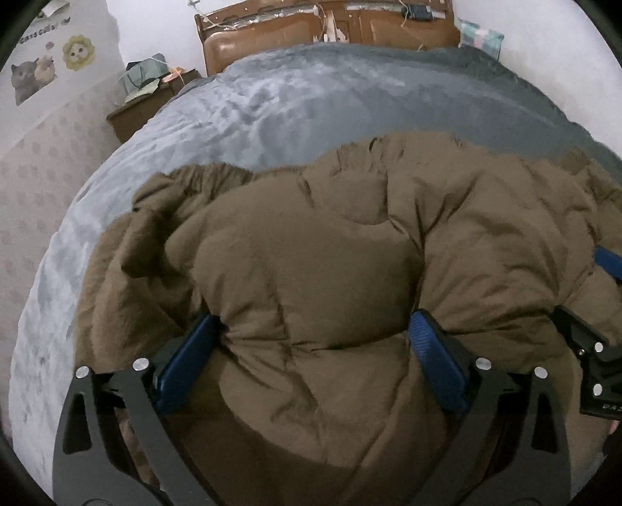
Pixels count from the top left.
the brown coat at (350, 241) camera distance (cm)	11.0
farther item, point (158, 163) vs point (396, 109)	point (396, 109)
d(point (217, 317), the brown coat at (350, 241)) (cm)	7.2
